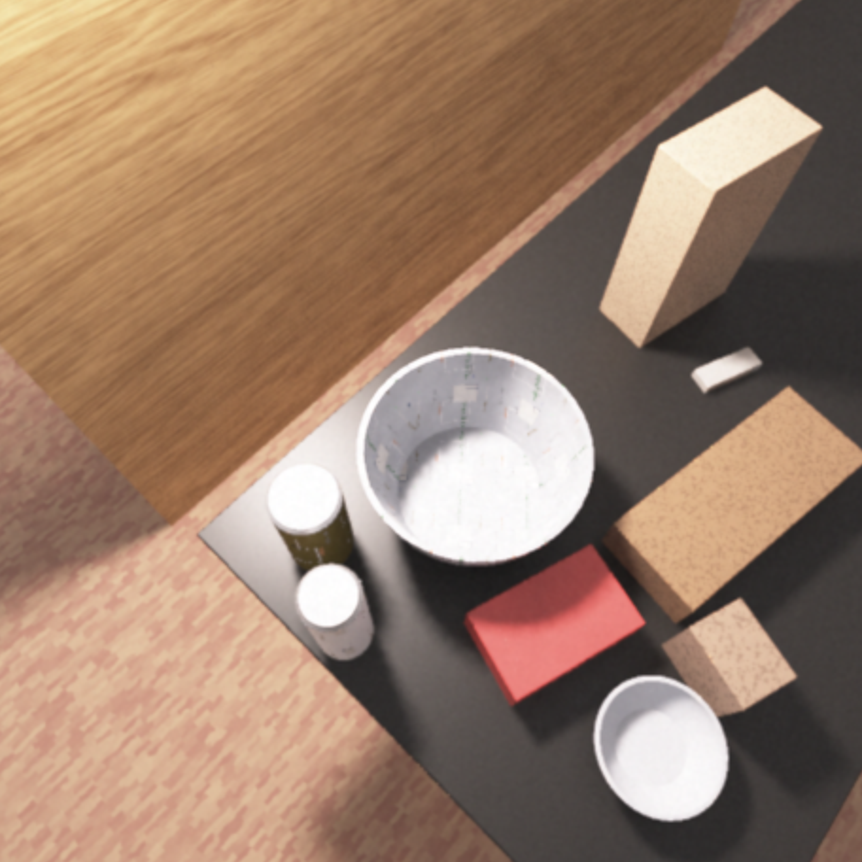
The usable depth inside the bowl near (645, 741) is 1.2 in.
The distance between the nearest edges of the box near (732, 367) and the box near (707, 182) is 2.4 in.
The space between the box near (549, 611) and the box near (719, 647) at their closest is 1.1 in.
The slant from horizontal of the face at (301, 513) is 0°.
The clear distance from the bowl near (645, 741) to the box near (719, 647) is 0.3 in.
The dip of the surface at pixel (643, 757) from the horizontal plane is 0°.
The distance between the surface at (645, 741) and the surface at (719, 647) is 4.4 in.
